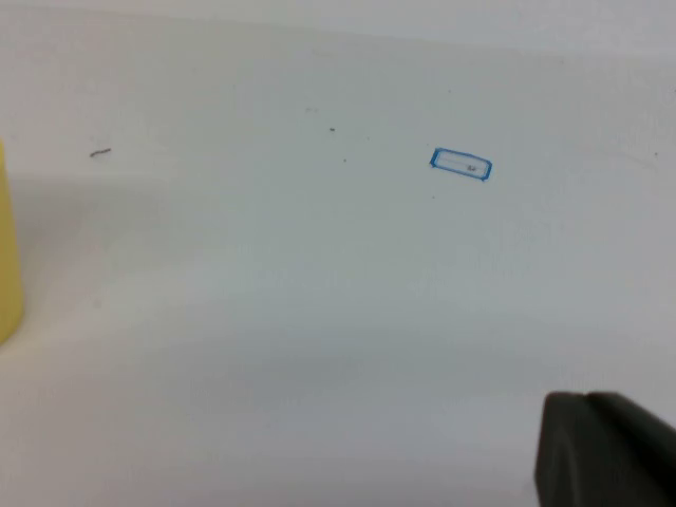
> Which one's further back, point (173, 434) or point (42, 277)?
Point (42, 277)
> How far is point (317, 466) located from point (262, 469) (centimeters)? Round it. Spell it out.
Two centimetres
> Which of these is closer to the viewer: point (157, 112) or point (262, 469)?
Point (262, 469)
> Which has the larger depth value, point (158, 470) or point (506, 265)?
Point (506, 265)
